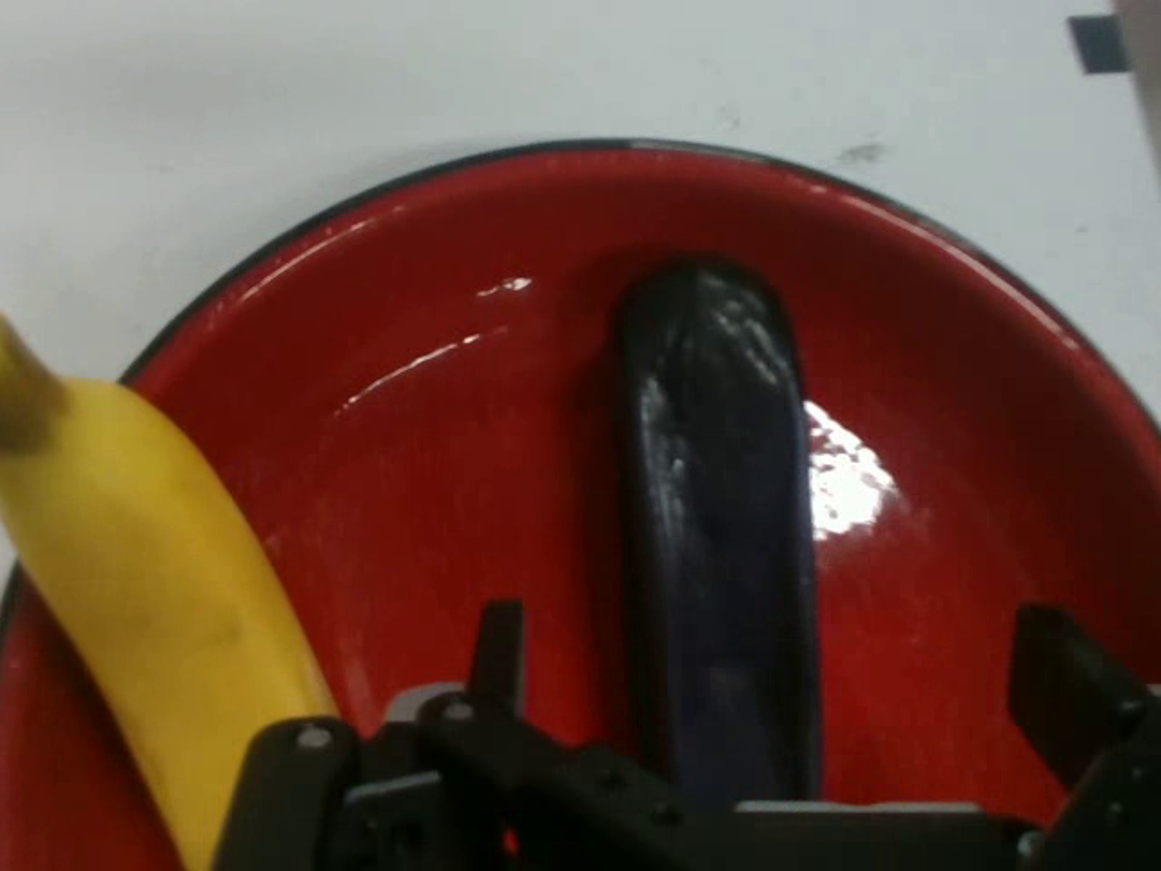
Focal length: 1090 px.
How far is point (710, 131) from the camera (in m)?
0.282
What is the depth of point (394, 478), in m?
0.254
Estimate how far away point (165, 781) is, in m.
0.191
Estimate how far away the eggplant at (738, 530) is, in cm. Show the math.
True size ≈ 3.9 cm
Opposite edges: (625, 537), (812, 527)
Size in the image = √((812 − 625)² + (537 − 527)²) = 187 px
Depth = focal length × true size / size in the image = 1090 × 3.9 / 187 = 22.7 cm
